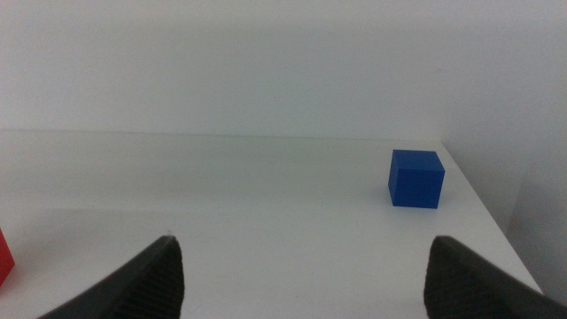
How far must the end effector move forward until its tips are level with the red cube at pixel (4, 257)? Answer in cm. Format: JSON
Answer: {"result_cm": 20.2}
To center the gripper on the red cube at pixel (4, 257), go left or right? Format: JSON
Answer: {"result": "left"}
